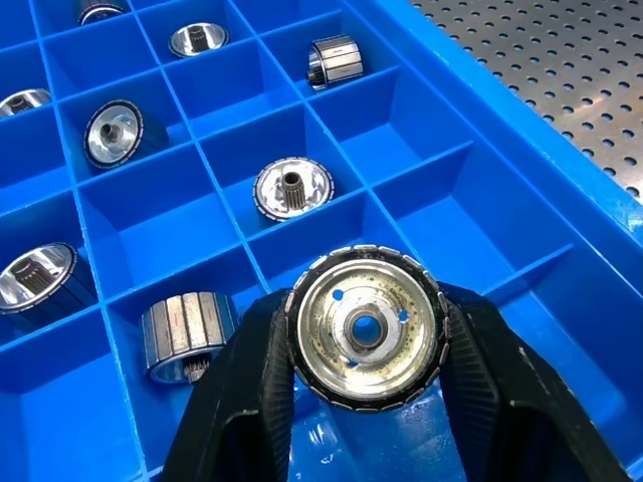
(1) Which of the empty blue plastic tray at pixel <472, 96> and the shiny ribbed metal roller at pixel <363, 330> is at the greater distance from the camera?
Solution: the empty blue plastic tray
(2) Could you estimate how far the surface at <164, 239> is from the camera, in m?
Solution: About 0.192 metres from the camera.
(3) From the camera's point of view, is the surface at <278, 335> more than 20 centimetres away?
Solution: No
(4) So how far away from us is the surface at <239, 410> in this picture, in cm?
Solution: Looks like 6.4 centimetres.
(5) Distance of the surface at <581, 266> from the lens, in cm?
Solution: I'd estimate 13.6 centimetres.
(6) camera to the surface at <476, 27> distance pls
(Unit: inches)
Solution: 13.3 inches or so.
